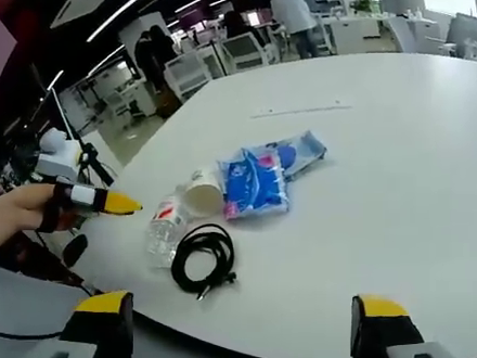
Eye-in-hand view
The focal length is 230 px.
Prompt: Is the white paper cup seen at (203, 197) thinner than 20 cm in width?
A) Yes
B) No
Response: A

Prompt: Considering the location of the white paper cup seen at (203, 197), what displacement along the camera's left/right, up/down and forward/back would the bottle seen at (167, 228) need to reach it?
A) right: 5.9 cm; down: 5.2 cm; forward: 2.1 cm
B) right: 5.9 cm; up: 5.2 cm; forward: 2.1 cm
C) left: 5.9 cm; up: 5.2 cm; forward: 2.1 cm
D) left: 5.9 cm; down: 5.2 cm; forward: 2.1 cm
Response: B

